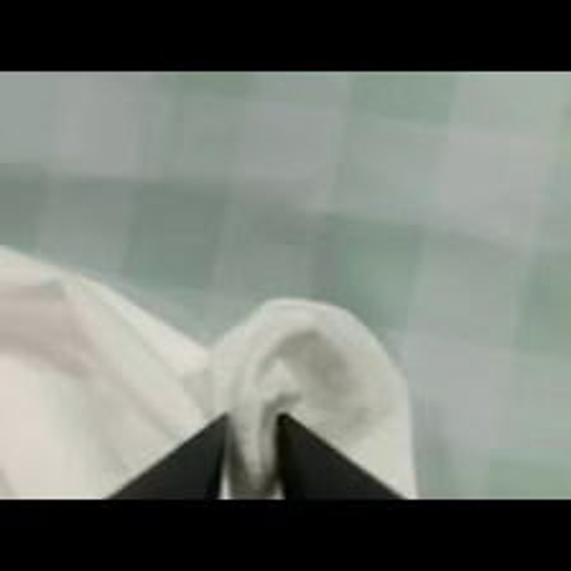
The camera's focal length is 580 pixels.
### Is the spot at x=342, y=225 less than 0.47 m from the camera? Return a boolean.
true

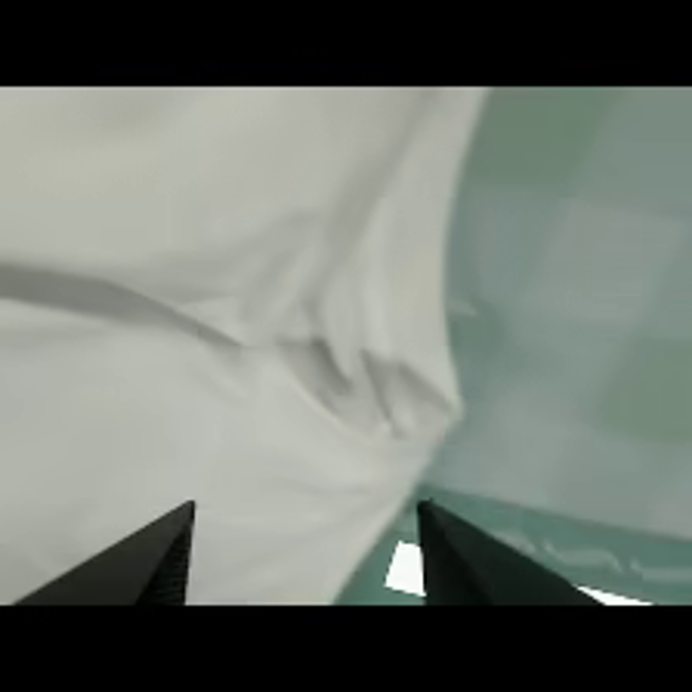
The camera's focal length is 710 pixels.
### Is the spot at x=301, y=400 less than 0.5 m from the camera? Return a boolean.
true

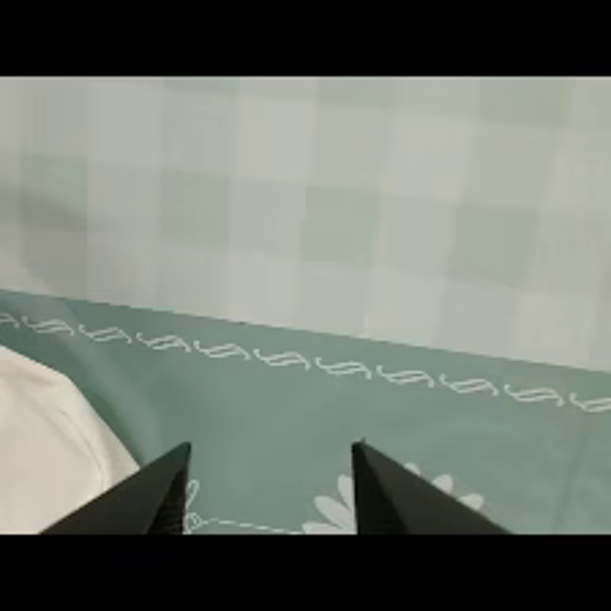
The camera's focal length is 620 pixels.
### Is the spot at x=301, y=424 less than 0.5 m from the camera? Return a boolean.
true

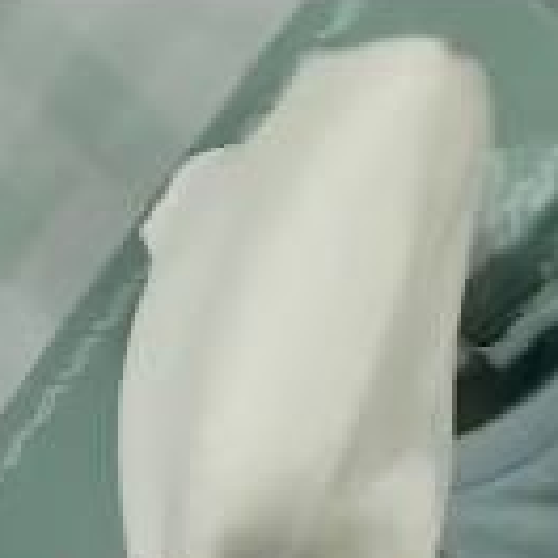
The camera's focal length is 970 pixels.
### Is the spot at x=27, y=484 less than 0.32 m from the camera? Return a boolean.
false

